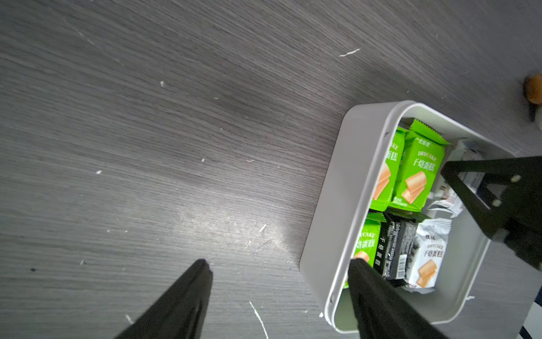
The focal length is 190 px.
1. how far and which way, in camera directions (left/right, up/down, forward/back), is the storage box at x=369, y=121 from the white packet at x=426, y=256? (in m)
0.09 m to the left / 0.13 m up / 0.06 m back.
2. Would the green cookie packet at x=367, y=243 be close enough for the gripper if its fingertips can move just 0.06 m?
No.
